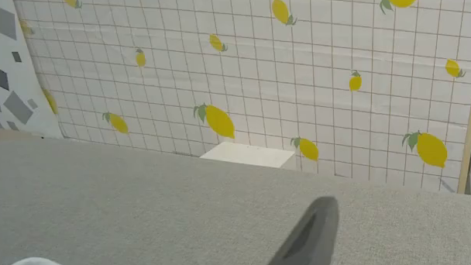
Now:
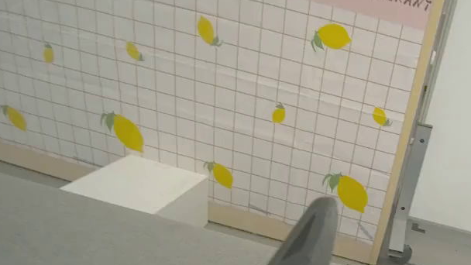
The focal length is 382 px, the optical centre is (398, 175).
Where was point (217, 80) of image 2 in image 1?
[295, 57]
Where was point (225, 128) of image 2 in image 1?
[306, 103]
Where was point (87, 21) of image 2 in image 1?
[171, 21]
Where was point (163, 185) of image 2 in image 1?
[259, 163]
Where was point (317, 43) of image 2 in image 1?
[385, 4]
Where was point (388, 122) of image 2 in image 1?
[461, 72]
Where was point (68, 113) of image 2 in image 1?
[164, 110]
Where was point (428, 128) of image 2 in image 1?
out of view
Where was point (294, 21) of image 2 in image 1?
out of view
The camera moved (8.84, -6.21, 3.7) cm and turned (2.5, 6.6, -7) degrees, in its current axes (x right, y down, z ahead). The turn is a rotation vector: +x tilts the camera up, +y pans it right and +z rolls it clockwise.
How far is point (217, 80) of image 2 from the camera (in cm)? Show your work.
In image 1: (295, 57)
Lens distortion: small
Without the rotation = (295, 57) rotated by (-2.5, -6.6, 7) degrees = (263, 56)
Shift in x = 263 − 217 = 46 px
Pixels from centre = 263 − 398 = -135 px
Depth = (focal length × move right − pixels from centre × move ahead) / shift = (382 × 8.84 − (-135) × 3.7) / 46 = (3376.88 − (-499.5)) / 46 = 3876.38 / 46 = 84.3 cm
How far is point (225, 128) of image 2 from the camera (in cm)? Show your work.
In image 1: (306, 103)
Lens distortion: small
Without the rotation = (306, 103) rotated by (-2.5, -6.6, 7) degrees = (268, 104)
Shift in x = 268 − 225 = 43 px
Pixels from centre = 268 − 398 = -130 px
Depth = (focal length × move right − pixels from centre × move ahead) / shift = (382 × 8.84 − (-130) × 3.7) / 43 = (3376.88 − (-481)) / 43 = 3857.88 / 43 = 89.7 cm
